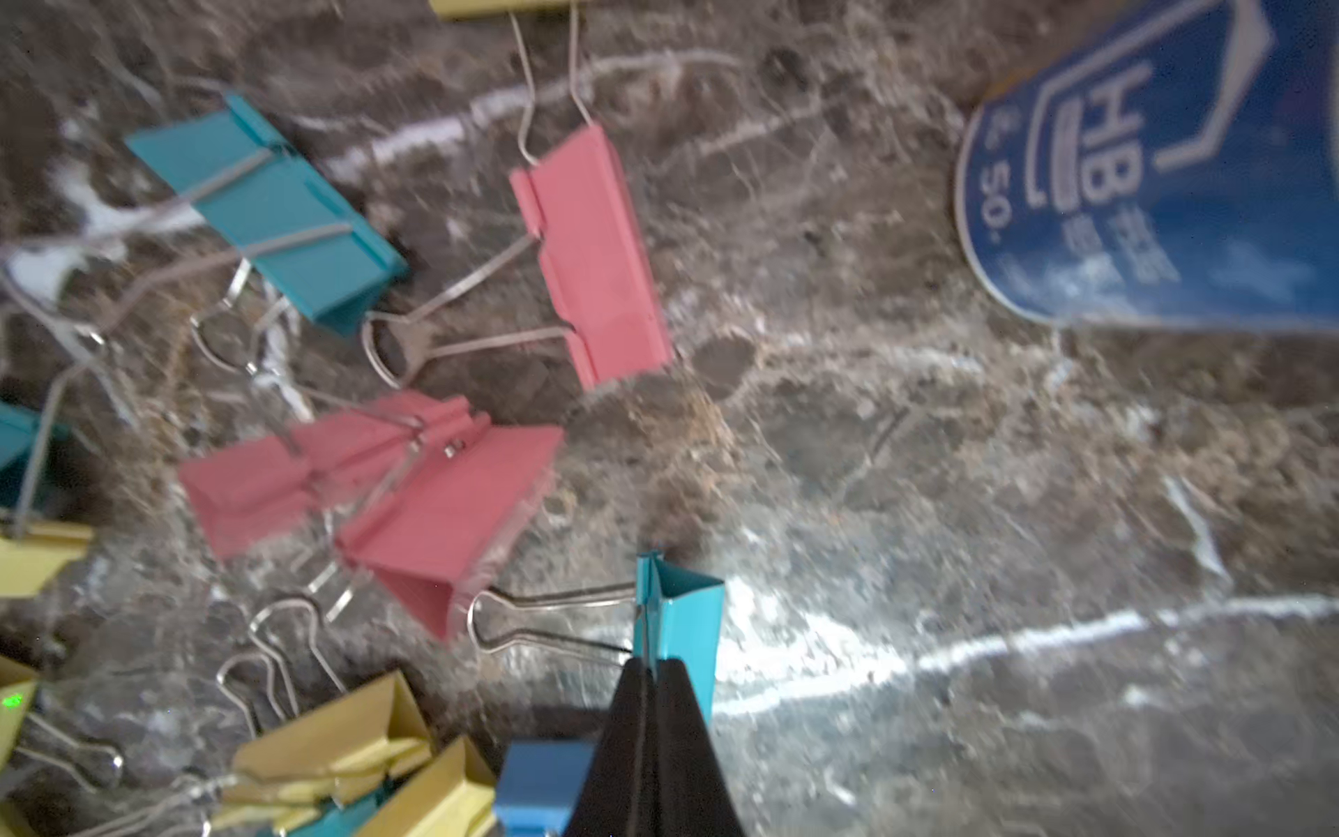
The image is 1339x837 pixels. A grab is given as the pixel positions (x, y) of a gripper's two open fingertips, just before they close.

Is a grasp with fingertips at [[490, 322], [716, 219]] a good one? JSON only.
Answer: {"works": true}

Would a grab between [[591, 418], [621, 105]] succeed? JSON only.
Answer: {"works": true}

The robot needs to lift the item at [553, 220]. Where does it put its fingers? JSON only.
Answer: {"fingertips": [[510, 302], [688, 234]]}

